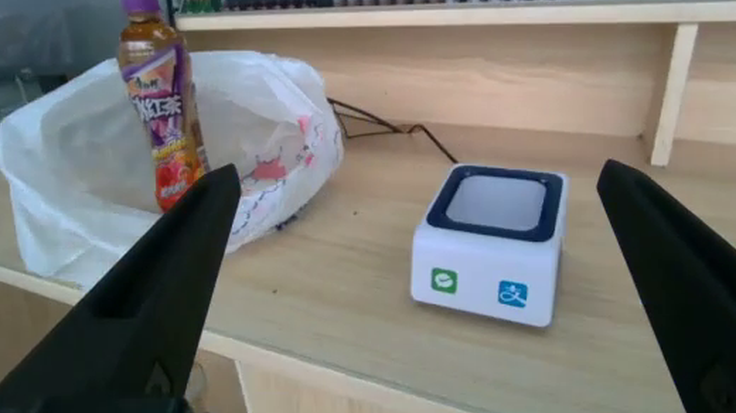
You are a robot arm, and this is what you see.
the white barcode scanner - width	92 mm.
